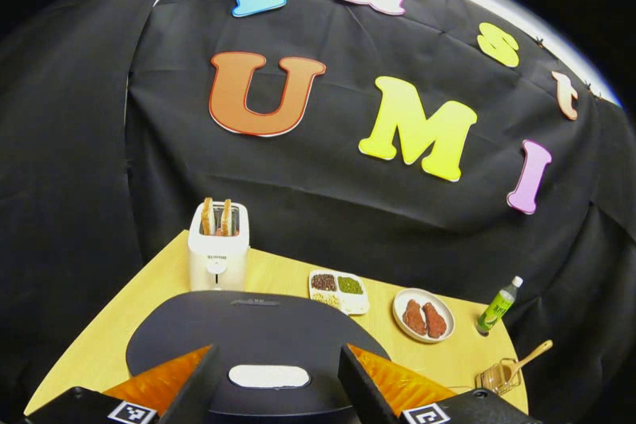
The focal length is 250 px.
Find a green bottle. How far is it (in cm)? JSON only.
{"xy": [502, 301], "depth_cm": 47.7}
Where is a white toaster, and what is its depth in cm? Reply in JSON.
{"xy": [218, 253], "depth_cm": 44.1}
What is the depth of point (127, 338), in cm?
37.4
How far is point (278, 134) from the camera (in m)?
0.638
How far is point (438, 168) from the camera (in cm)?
61.8
